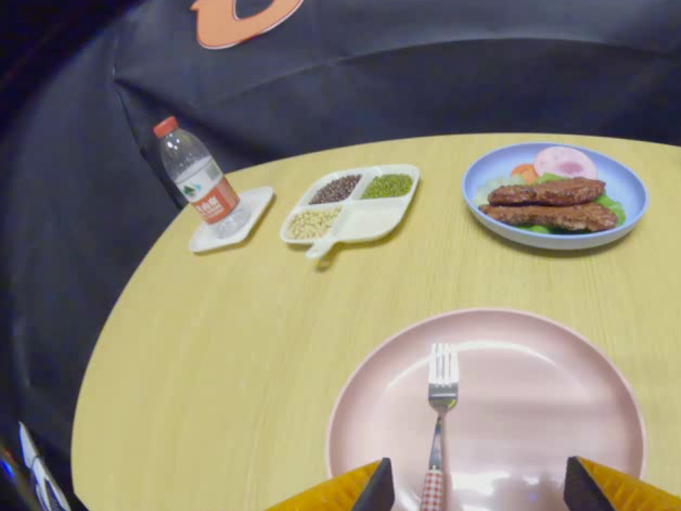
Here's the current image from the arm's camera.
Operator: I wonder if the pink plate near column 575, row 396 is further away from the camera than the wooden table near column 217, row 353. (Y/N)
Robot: N
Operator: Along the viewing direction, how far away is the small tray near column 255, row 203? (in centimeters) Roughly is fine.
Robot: 54 cm
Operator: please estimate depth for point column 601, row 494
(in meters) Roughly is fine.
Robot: 0.06 m
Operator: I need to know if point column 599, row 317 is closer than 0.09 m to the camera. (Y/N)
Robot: N
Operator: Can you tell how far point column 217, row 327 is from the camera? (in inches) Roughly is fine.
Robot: 15 in
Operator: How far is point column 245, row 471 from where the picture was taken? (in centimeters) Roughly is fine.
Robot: 24 cm
